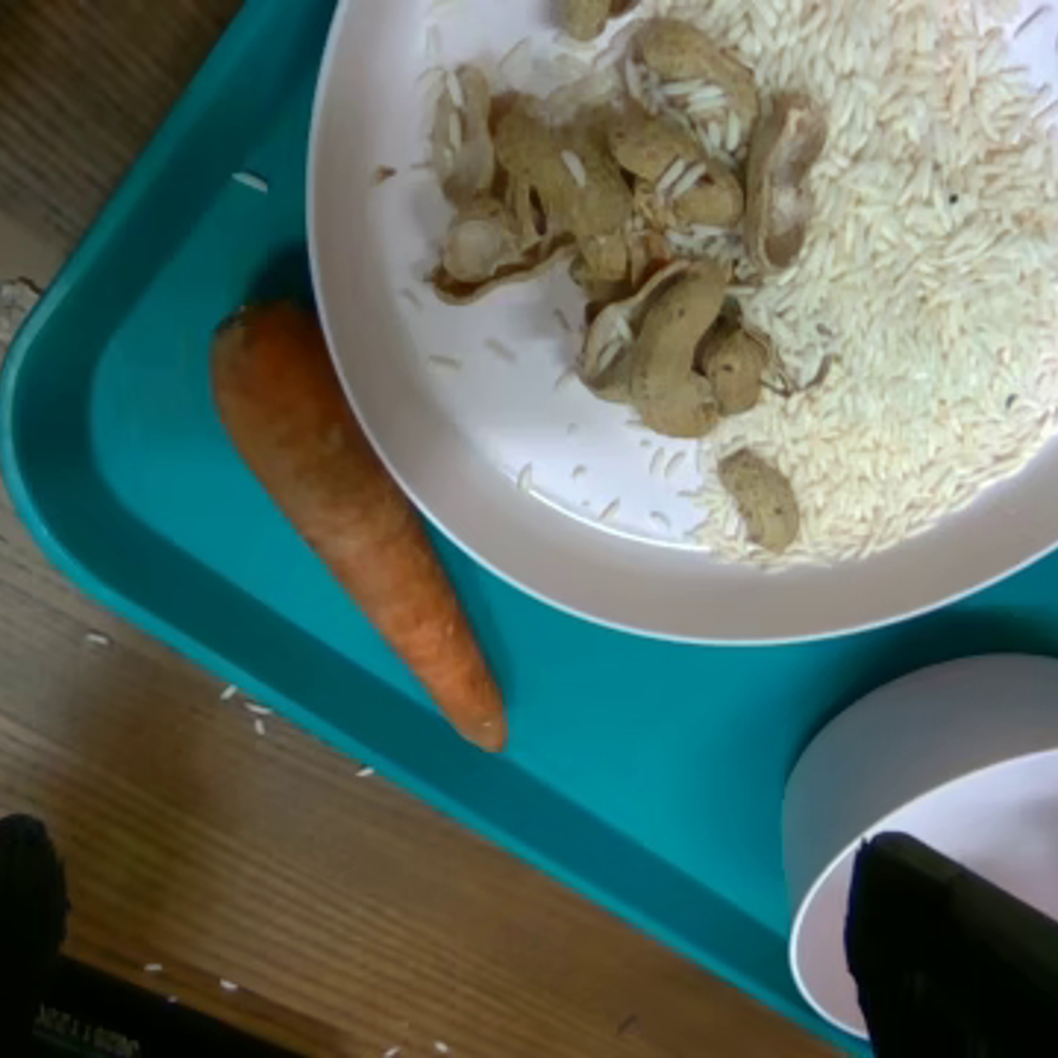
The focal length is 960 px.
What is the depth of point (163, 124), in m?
0.16
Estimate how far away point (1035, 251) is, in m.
0.18
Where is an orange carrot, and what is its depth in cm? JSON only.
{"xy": [315, 465], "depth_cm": 18.3}
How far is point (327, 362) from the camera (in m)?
0.18
